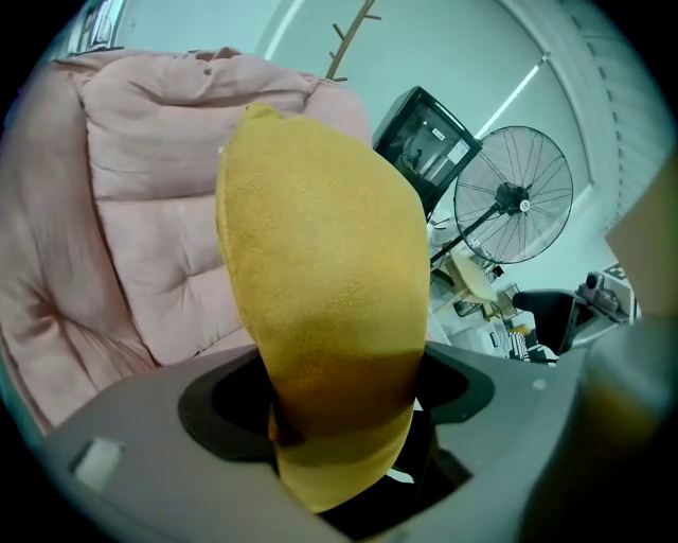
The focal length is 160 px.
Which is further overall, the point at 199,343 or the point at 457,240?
the point at 457,240

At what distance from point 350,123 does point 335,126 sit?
3.2 centimetres

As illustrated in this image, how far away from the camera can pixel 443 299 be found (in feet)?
5.218

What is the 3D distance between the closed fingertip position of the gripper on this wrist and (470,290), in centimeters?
134.9

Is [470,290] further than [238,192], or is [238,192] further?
[470,290]

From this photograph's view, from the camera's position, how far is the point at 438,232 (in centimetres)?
138.1

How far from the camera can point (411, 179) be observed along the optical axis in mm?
634

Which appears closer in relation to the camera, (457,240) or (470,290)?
(457,240)

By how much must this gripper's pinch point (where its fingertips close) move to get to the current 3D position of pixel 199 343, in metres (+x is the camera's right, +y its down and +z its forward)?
(-0.226, 0.062, 0.073)

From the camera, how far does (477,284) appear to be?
1.167 meters

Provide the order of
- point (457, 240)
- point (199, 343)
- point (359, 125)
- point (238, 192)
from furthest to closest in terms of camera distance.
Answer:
point (457, 240) → point (359, 125) → point (199, 343) → point (238, 192)

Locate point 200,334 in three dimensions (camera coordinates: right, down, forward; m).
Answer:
(-0.220, 0.104, 0.190)

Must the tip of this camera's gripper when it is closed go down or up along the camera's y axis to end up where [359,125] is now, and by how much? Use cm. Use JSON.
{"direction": "up", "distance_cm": 34.5}

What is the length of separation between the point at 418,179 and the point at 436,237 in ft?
3.157

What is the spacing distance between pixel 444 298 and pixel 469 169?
4.381 feet

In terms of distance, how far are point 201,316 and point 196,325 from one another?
16 millimetres

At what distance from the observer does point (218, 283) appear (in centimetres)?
24.6

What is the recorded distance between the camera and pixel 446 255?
1285mm

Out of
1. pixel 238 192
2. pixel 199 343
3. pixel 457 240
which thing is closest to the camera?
pixel 238 192

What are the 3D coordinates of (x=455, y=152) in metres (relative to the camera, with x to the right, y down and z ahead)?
(0.482, -0.492, 0.502)

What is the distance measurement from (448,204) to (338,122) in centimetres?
158.8

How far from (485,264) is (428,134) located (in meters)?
1.987

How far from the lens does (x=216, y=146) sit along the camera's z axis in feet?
0.526

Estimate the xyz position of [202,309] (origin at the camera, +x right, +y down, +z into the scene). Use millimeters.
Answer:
(-229, 68, 210)

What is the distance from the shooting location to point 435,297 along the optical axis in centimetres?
153.7

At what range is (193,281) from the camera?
22.7 cm

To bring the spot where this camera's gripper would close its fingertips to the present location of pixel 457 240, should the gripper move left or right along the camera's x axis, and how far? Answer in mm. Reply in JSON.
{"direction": "right", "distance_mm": 750}
